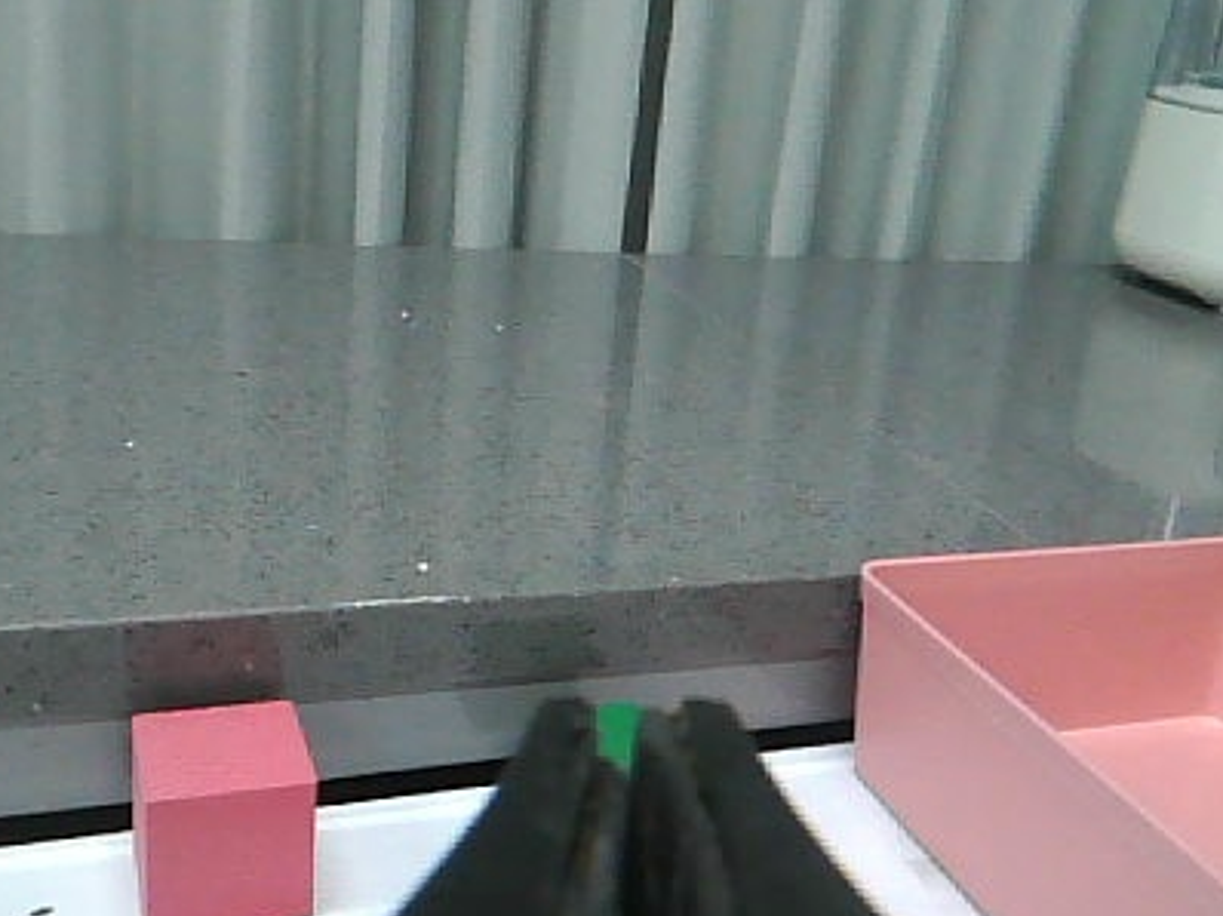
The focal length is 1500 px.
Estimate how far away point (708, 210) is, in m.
1.297
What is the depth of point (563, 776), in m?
0.103
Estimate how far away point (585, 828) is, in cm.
9.7
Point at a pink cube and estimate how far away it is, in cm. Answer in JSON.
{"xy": [222, 779], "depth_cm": 54.3}
